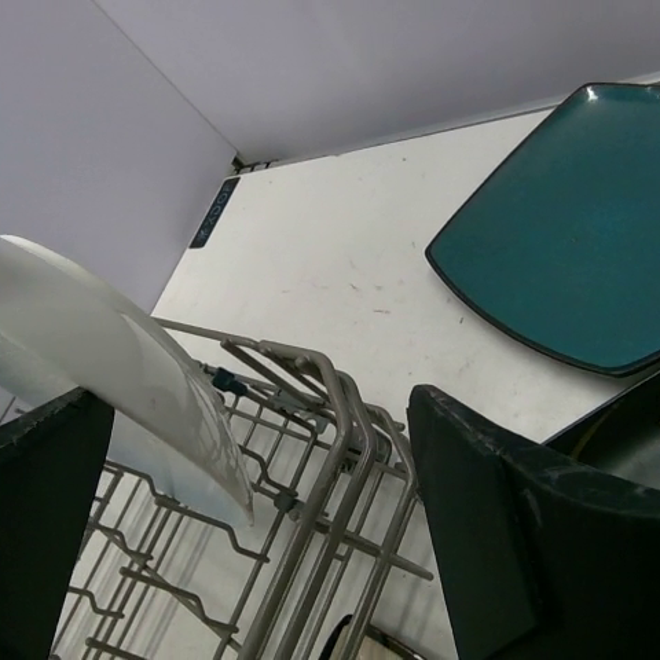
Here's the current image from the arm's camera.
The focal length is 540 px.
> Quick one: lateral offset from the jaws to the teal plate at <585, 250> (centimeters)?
The arm's lateral step to align the jaws with the teal plate at <585, 250> is 19.2 cm to the right.
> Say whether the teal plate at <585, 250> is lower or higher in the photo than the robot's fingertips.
In the photo, the teal plate at <585, 250> appears higher than the robot's fingertips.
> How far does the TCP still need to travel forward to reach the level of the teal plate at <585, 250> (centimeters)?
Along the gripper's pointing direction, the teal plate at <585, 250> lies ahead of the fingertips by 16.7 cm.
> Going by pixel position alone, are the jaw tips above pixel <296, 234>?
No.
